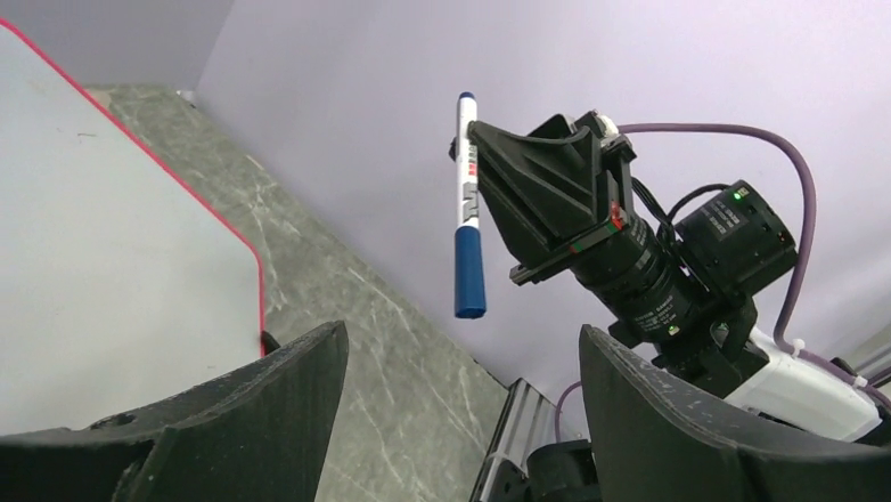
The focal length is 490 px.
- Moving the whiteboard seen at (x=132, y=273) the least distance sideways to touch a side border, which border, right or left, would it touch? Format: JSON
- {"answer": "left"}
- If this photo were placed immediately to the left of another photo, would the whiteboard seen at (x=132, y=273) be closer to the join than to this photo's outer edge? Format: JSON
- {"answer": "no"}
